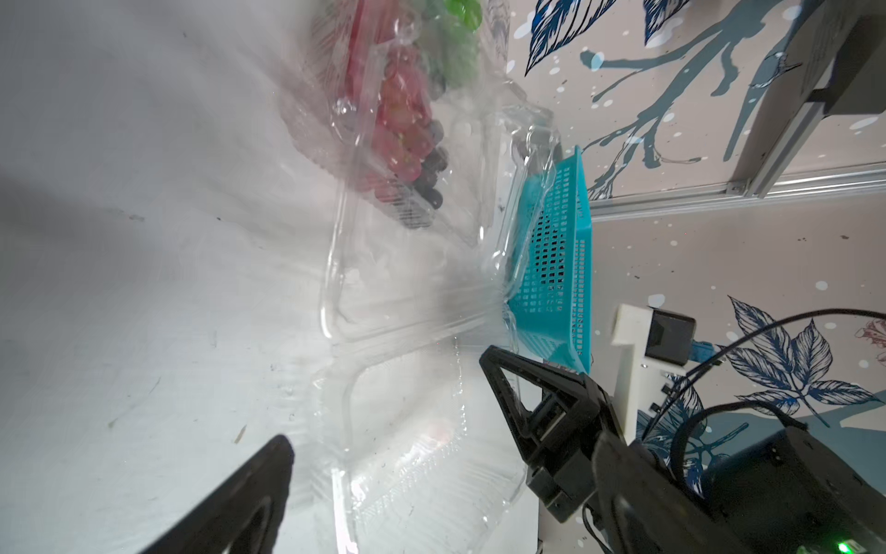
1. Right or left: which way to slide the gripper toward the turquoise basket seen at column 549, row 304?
Looks like right.
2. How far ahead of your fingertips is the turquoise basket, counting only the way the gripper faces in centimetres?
The turquoise basket is 33 cm ahead.
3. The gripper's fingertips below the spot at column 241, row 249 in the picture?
Yes.
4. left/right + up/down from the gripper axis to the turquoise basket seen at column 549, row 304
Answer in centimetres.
The gripper should go 16 cm right and 16 cm down.
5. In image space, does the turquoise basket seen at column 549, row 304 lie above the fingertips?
Yes.
